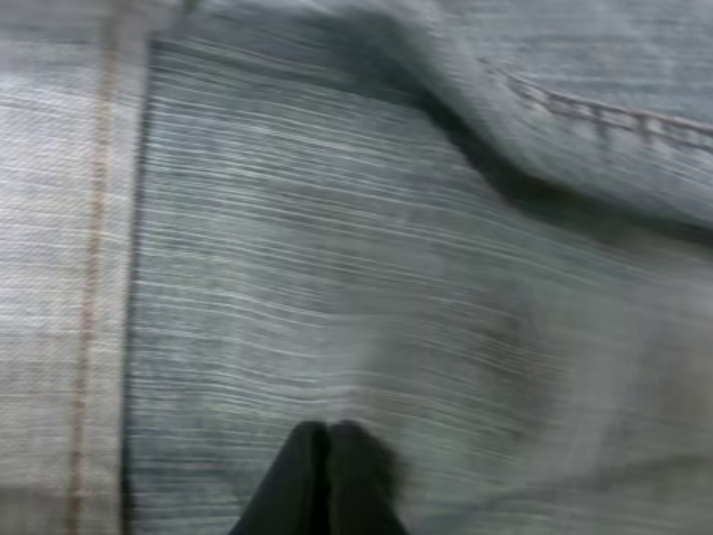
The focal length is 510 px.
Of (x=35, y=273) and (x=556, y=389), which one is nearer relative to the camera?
(x=35, y=273)

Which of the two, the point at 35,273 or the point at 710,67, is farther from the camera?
the point at 710,67

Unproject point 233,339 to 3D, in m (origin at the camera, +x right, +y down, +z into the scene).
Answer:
(-0.023, 0.013, 0.091)

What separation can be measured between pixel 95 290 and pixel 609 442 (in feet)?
0.36

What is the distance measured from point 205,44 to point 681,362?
0.12m

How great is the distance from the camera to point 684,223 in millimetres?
113

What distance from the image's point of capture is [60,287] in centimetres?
8.4

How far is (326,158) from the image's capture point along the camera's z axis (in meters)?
0.10

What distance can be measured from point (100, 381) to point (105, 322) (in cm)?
1.0

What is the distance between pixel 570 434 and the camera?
4.30 inches

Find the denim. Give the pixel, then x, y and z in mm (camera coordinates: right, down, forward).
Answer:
(451, 270), at (19, 1, 101)

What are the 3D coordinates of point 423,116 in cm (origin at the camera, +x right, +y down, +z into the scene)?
(1.3, -3.0, 10.0)

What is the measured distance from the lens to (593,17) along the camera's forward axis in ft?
0.34

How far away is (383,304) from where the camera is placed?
98mm

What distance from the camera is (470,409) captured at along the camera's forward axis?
0.340 feet

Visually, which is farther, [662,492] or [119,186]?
[662,492]

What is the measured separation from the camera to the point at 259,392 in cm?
9.4

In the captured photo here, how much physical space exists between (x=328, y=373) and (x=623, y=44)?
3.48 inches
